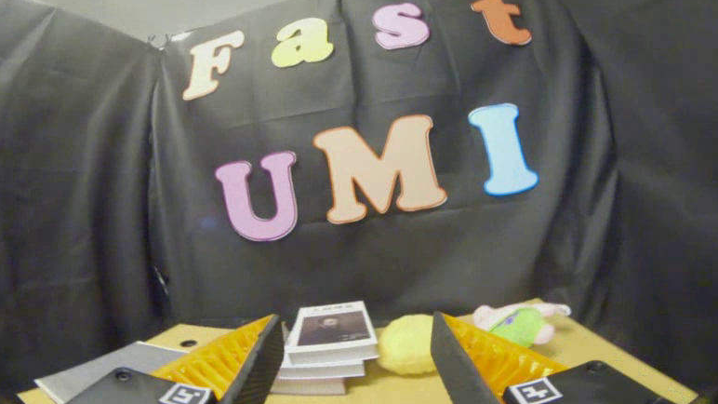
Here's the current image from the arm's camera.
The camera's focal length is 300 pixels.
- From the camera, how far is the yellow plush ball at (406, 346)? Use cm.
- About 49.8 centimetres.
- How far away does pixel (219, 326) sit from the point where this was shot? Use cm.
- The camera is 100.7 centimetres from pixel (219, 326).
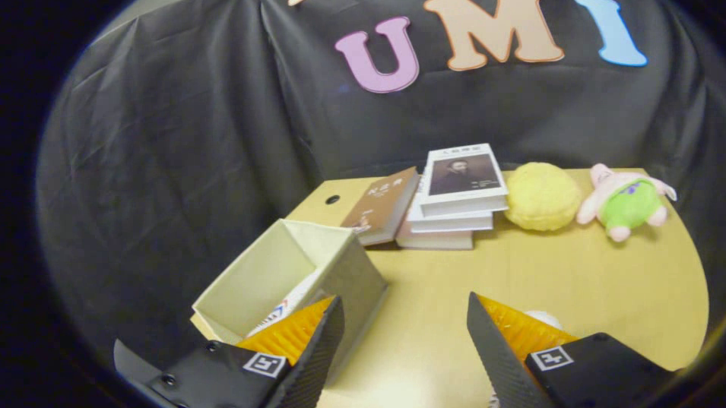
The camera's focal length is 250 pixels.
- From the camera, how far is the yellow round cushion at (542, 196)? Use cm.
- About 36.8 centimetres.
- How far away does pixel (534, 204) sit from the point where this was shot? Use cm.
- The camera is 37.4 centimetres from pixel (534, 204).
